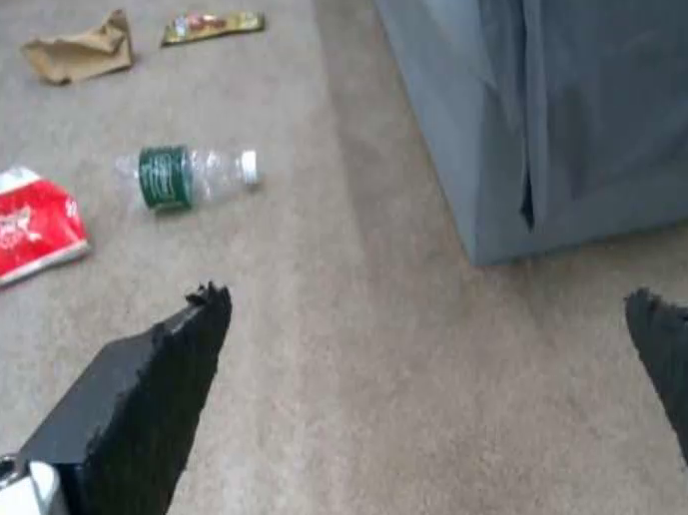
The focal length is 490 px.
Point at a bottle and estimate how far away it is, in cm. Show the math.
Position in the image: (168, 177)
Edge pixels: (123, 179), (259, 173)
Span in pixels = √((259 − 123)² + (179 − 173)²) = 136 px
Real span ≈ 17.2 cm
Distance from the camera = focal length × real span ÷ span in pixels = 490 × 17.2 ÷ 136 = 62.0 cm
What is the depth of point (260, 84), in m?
0.851
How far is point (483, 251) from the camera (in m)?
0.549
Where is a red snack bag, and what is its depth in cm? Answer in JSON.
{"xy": [18, 227], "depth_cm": 60.4}
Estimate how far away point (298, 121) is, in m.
0.775
